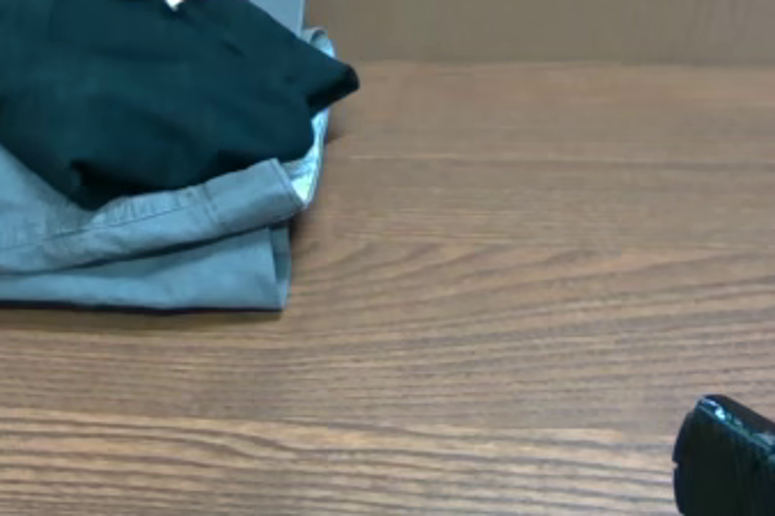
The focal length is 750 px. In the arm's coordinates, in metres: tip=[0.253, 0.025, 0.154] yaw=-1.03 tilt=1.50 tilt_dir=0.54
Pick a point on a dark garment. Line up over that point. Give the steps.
Dark garment: at (136, 92)
Where the gripper would land: below the picture
Error right in the picture ≈ -0.096 m
Error up in the picture ≈ 0.264 m
Picture right, in the arm's axes = (cos(yaw), sin(yaw)) = (cos(-1.03), sin(-1.03)) = (0.515, -0.857)
Picture up, in the arm's axes = (-sin(yaw), cos(yaw)) = (0.857, 0.515)
Move = error right × picture right + error up × picture up = -0.096 × (0.515, -0.857) + 0.264 × (0.857, 0.515) = (0.177, 0.218) m
Target = tip + move = (0.253, 0.025) + (0.177, 0.218) = (0.430, 0.243) m
Length of the move = √(0.177² + 0.218²) = 0.281 m
Lined up before moving (within 0.02 m)? 0.281 ≥ 0.02, so no
